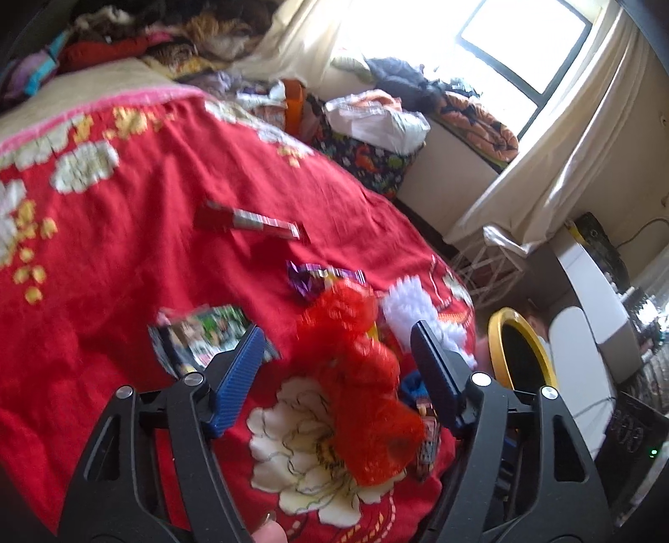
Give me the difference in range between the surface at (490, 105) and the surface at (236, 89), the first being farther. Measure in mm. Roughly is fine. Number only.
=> 195
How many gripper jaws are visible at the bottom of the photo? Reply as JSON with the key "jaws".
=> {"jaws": 2}
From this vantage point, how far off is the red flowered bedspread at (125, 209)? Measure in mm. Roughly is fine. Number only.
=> 184
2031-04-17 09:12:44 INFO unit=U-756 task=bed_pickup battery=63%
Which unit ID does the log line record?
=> The log line records unit U-756.
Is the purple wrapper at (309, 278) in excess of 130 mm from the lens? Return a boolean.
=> true
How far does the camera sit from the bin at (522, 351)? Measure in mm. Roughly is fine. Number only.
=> 411
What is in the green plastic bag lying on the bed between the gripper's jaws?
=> The thin plastic bag between the jaws is red, not green, and I can't tell for sure what is in it.
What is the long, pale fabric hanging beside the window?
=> A curtain
